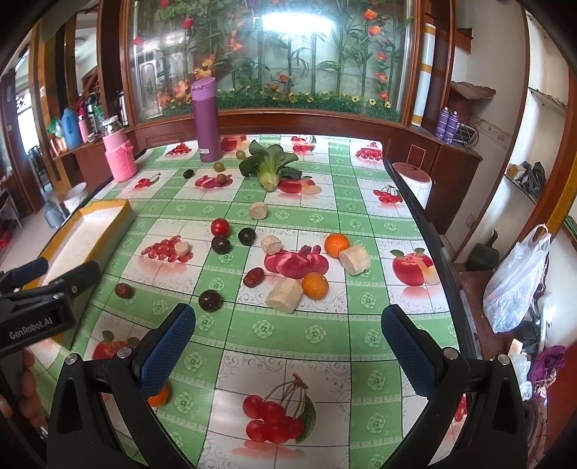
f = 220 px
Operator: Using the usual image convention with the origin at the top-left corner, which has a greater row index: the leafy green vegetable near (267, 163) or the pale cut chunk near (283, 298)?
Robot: the pale cut chunk
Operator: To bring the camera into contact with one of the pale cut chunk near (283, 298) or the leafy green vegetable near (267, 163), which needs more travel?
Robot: the leafy green vegetable
